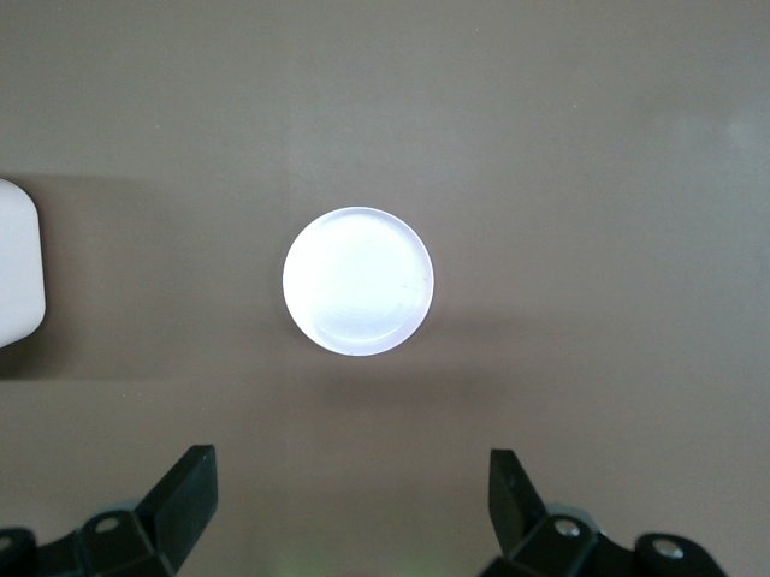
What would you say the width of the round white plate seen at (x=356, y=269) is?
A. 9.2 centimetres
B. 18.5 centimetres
B.
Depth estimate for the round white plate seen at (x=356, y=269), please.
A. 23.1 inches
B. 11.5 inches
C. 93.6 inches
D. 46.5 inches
A.
